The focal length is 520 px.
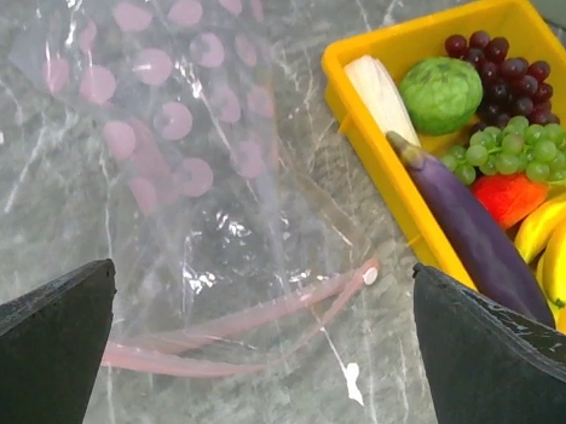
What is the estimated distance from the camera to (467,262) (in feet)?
1.337

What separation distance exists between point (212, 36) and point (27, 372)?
469 millimetres

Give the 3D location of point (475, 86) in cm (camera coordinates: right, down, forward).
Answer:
(17.4, -11.3, 46.8)

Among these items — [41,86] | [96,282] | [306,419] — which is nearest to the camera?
[96,282]

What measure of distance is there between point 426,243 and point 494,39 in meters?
0.237

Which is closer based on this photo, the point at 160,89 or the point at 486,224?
the point at 486,224

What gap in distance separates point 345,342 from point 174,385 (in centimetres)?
14.0

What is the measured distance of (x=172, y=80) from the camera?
493mm

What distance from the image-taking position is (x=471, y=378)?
0.342ft

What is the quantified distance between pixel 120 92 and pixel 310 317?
0.265 m

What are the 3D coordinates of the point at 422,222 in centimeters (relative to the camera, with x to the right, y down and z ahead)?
(11.1, 0.9, 41.6)

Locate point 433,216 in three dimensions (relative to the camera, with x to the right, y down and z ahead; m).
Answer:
(0.124, 0.004, 0.429)

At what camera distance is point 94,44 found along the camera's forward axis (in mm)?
493

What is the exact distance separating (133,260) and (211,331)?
8.5 cm

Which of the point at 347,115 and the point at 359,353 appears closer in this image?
the point at 359,353

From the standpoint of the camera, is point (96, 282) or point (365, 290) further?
point (365, 290)

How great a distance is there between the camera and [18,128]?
0.447 m

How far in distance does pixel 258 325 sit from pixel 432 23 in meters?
0.327

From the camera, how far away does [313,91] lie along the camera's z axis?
51.9cm

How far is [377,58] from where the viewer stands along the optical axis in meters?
0.496

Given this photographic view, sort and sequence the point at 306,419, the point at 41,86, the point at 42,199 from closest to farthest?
1. the point at 306,419
2. the point at 42,199
3. the point at 41,86

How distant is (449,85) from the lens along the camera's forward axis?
45.9 centimetres

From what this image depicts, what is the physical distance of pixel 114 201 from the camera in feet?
1.440
